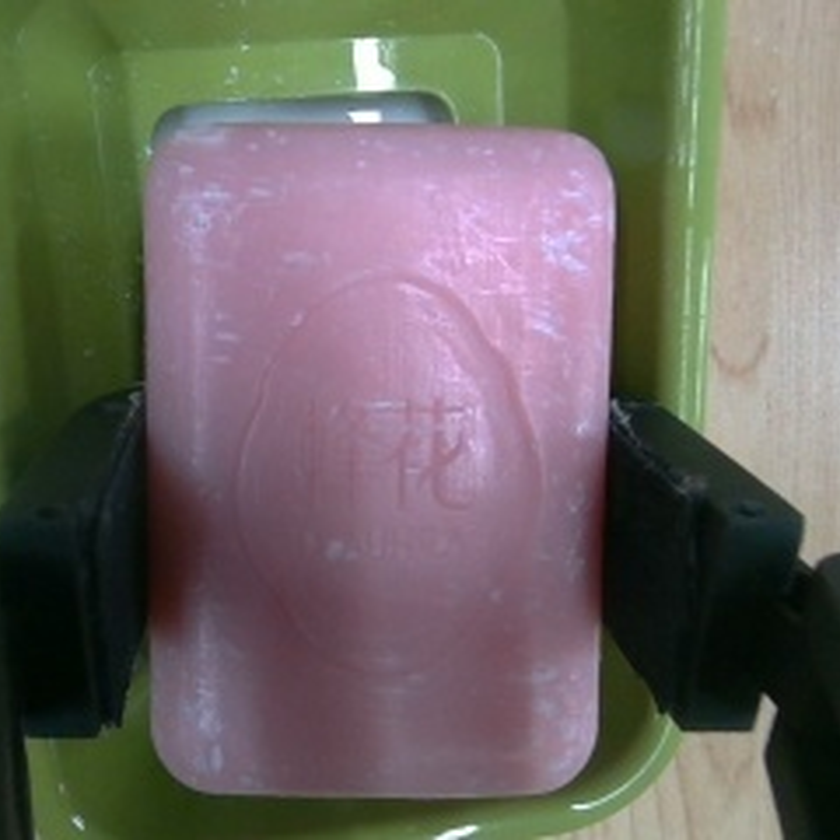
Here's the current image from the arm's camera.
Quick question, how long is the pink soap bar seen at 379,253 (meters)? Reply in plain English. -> It's 0.071 m long.
